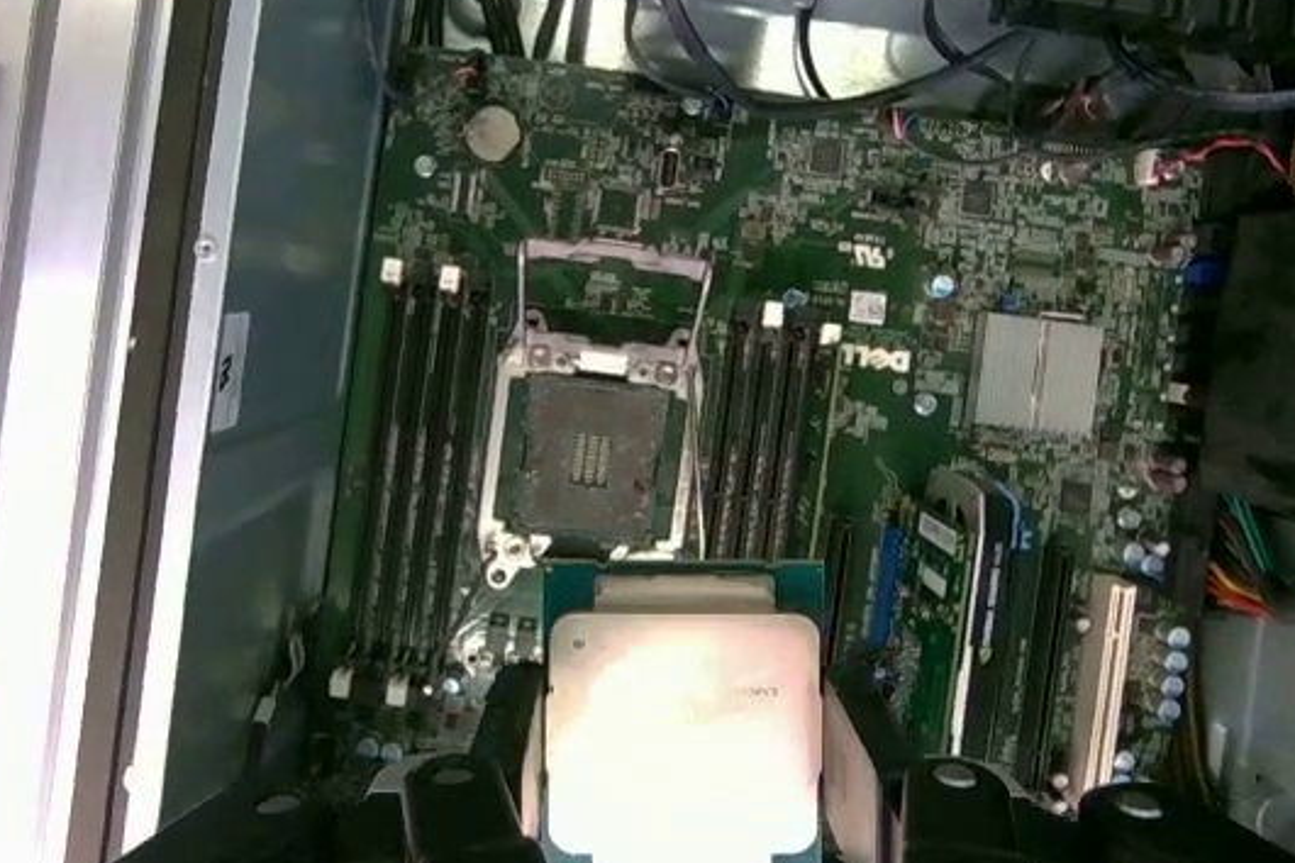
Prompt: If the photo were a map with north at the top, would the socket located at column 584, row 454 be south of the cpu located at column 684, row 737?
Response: No

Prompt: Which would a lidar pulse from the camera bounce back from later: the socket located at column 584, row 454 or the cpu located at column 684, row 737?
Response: The socket

